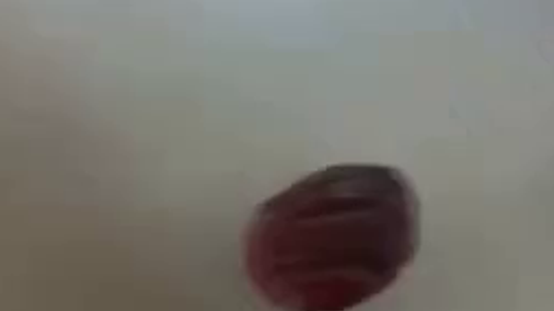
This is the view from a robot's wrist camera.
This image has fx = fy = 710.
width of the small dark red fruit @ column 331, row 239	28 millimeters
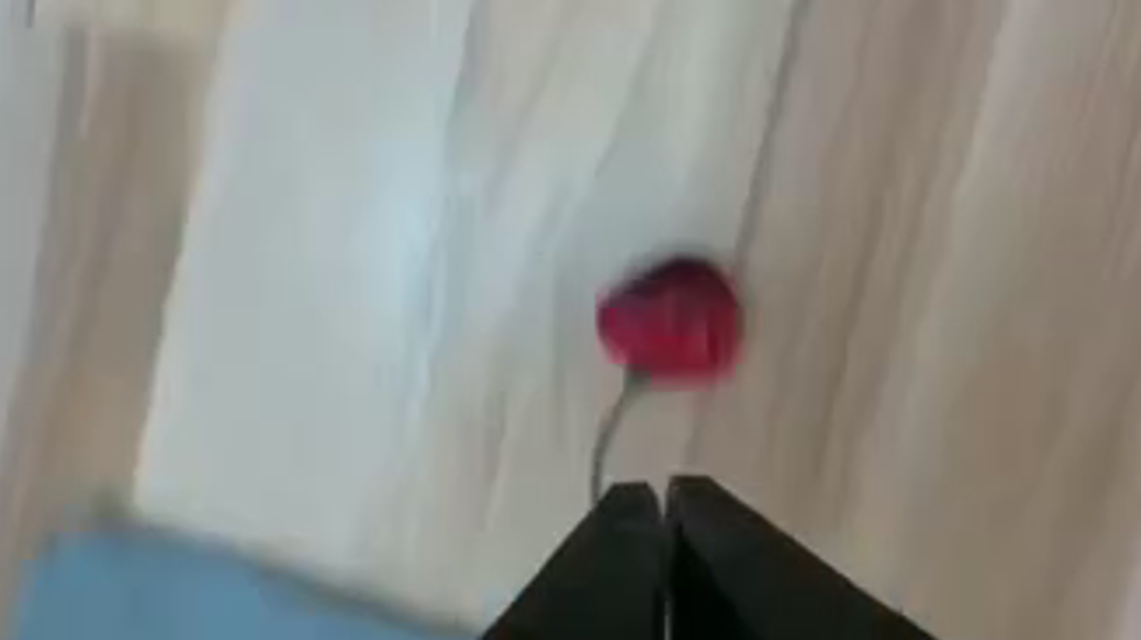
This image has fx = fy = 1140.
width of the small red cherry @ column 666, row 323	25 millimeters
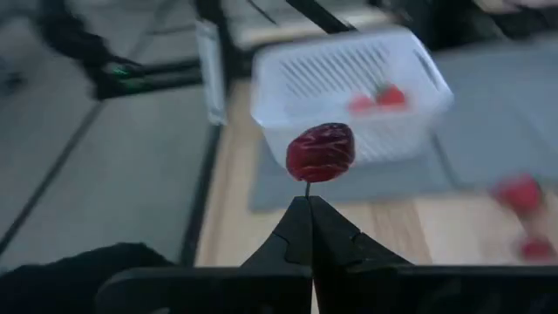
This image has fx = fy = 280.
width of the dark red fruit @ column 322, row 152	27 millimeters
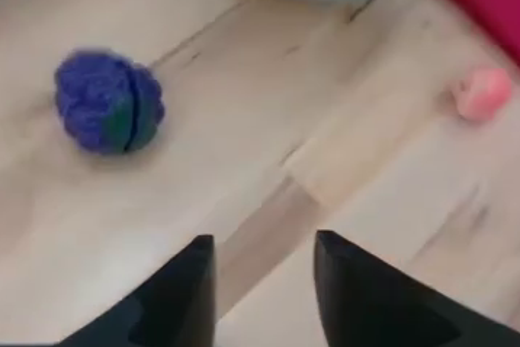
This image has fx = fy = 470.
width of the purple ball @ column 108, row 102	50 millimeters
